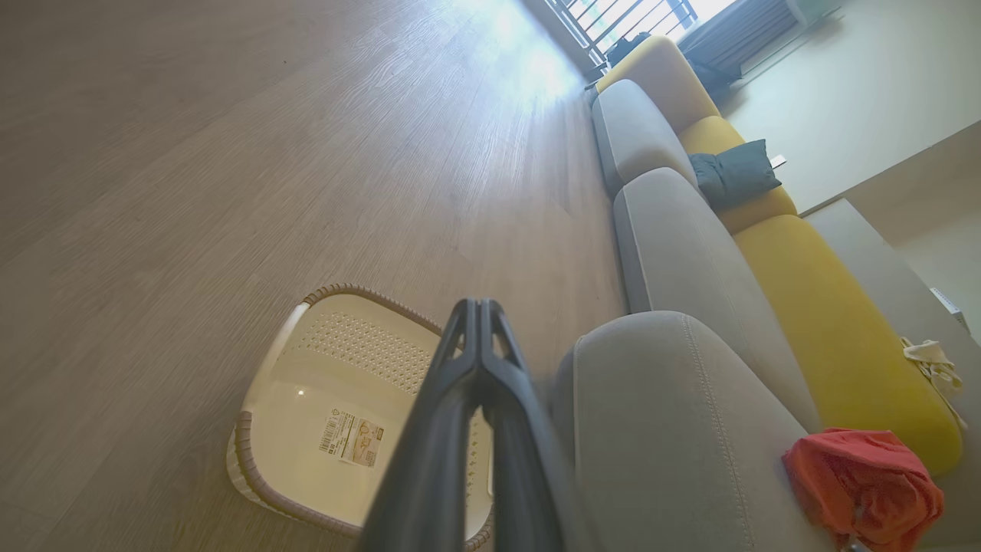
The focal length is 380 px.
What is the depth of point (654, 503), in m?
0.474
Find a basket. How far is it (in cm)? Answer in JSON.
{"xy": [307, 383], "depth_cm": 47.5}
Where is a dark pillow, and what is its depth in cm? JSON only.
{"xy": [736, 172], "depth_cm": 182.1}
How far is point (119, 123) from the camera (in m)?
0.480
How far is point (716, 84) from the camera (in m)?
2.948
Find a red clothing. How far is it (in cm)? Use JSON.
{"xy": [862, 483], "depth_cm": 45.4}
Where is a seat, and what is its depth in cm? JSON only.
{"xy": [674, 429], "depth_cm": 51.9}
